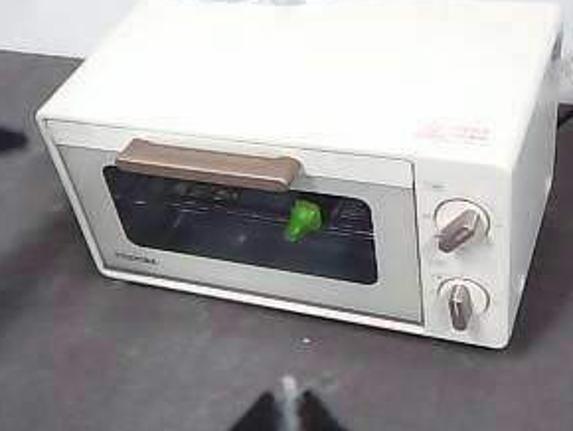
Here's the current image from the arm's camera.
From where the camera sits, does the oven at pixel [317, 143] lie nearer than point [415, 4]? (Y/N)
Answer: Y
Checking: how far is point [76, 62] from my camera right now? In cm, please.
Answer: Maybe 114.0 cm.
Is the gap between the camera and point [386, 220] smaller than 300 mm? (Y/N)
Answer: N
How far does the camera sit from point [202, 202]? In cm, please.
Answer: 69.9 cm or so.
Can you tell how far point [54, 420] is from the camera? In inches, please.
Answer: Roughly 27.9 in from the viewpoint.
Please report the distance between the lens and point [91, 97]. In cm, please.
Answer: About 68.5 cm from the camera.
